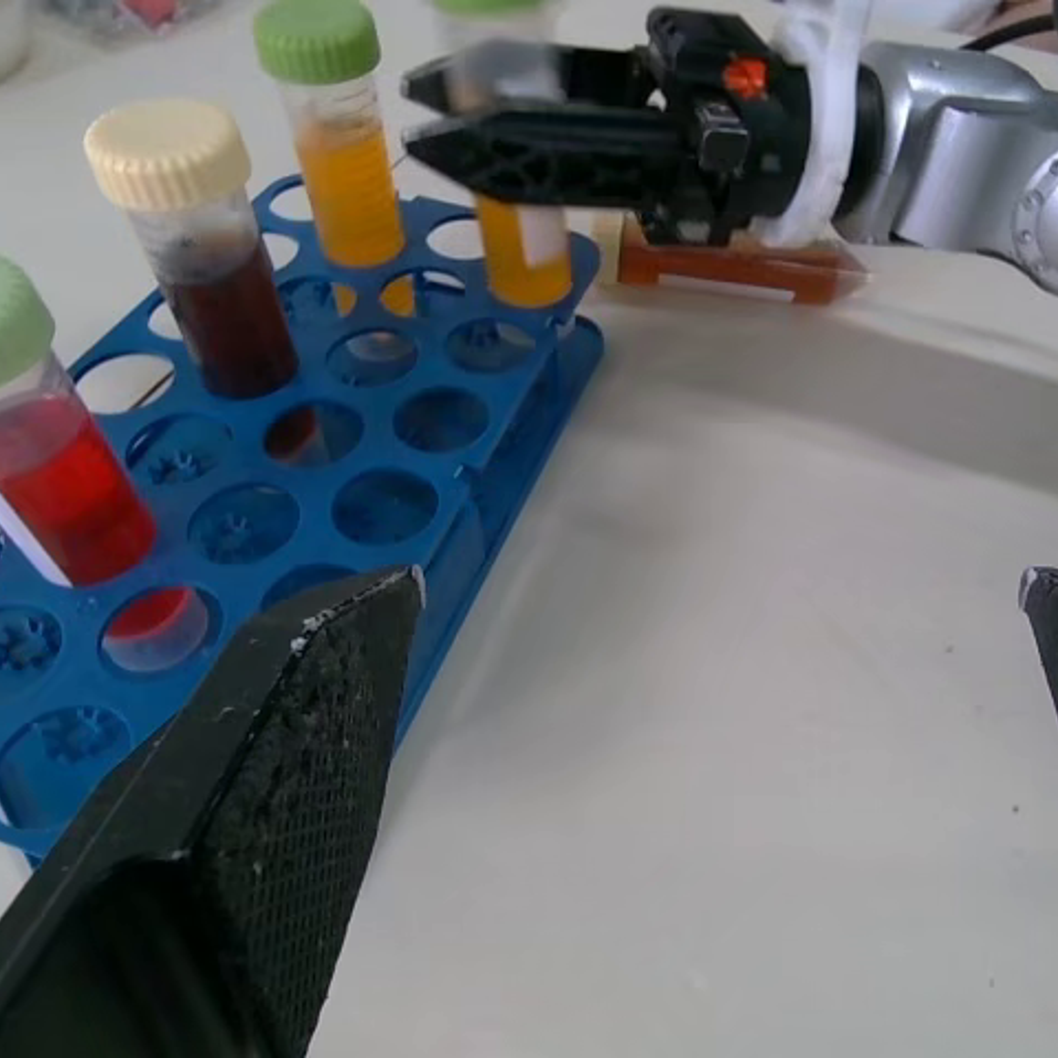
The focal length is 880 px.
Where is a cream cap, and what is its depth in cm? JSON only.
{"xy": [164, 155], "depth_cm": 20.1}
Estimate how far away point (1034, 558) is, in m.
0.293
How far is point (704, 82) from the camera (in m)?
0.240
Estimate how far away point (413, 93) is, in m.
0.273
